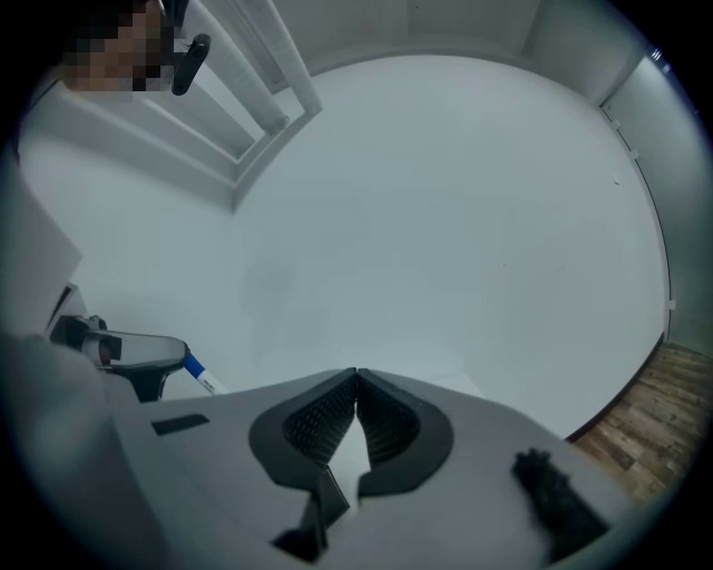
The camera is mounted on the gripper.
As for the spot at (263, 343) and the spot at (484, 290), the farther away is the spot at (263, 343).
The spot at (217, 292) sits 55.6 cm from the camera.
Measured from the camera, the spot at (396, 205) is 52.2 cm away.
